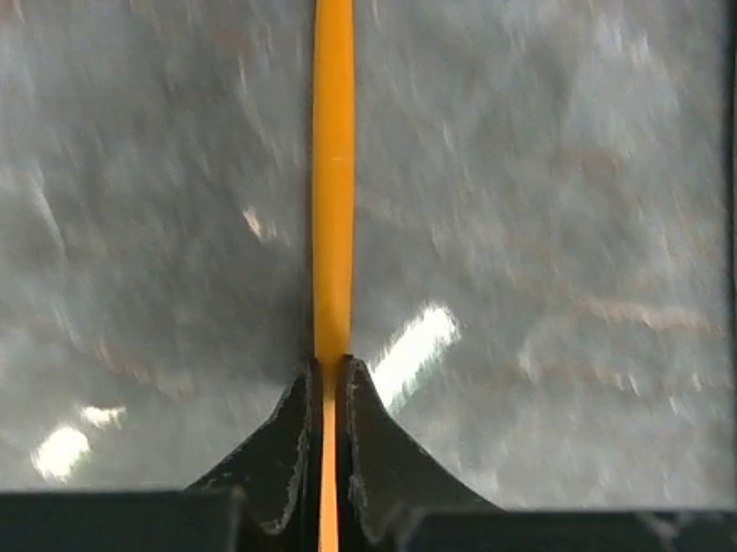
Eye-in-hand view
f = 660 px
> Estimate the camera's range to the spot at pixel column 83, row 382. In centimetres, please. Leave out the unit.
13.3
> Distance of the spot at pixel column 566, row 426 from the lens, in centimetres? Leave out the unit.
19.5
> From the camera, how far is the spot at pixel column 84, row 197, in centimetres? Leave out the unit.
12.0
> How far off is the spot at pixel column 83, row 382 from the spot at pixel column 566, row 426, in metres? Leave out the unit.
0.135
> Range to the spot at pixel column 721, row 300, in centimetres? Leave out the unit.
20.1
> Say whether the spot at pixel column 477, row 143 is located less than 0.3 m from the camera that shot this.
yes
